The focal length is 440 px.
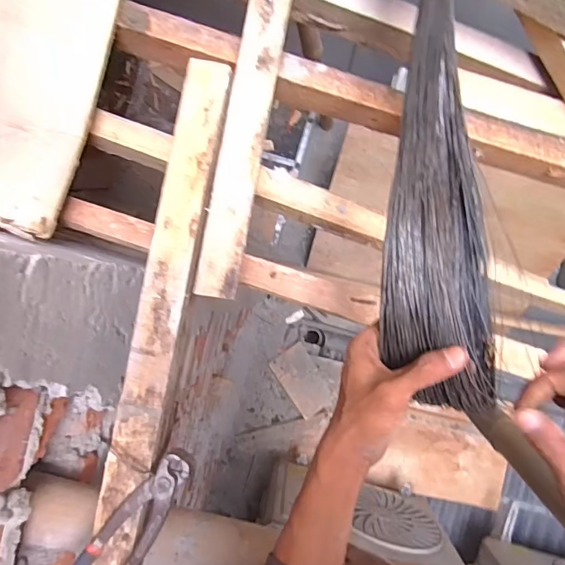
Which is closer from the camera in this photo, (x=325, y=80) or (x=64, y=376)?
(x=64, y=376)

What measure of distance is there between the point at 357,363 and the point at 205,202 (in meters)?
0.196

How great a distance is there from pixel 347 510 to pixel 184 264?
238 mm

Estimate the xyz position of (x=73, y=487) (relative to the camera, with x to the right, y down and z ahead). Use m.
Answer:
(-0.204, 0.204, 0.461)

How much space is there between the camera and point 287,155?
230.5cm

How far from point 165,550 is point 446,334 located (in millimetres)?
353

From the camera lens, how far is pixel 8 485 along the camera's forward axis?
0.380m

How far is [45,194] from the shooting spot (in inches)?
16.63

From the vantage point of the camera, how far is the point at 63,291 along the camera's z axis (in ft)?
1.216

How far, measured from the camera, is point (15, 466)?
383mm

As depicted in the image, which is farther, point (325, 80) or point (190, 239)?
point (325, 80)

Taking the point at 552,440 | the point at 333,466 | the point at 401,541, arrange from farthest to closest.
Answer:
the point at 401,541
the point at 333,466
the point at 552,440

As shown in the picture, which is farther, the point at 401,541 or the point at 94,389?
the point at 401,541

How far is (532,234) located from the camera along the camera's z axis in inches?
76.78

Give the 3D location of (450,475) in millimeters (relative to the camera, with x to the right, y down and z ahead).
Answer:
(739, 839, 1865)

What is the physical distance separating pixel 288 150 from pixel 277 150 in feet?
0.196

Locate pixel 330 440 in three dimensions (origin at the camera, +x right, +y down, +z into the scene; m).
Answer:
(0.035, 0.112, 0.311)

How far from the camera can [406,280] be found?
0.300 metres

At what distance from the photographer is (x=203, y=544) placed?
1.498ft

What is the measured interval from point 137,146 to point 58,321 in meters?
0.198

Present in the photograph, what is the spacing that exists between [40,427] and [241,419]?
60.04 inches

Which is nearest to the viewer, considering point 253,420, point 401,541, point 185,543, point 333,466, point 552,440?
point 552,440

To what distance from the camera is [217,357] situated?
3.772 ft
